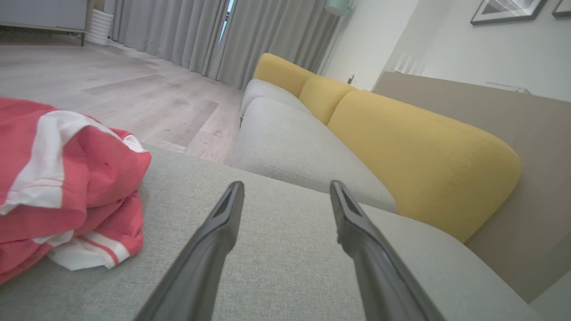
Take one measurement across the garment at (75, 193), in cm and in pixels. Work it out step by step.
Actual size: about 12.8 cm
Opposite edges: (75, 112), (75, 269)
Apparent size = 269 - 112 = 157 px
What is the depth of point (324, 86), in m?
1.955
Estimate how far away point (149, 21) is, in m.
2.825
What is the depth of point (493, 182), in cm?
69.9
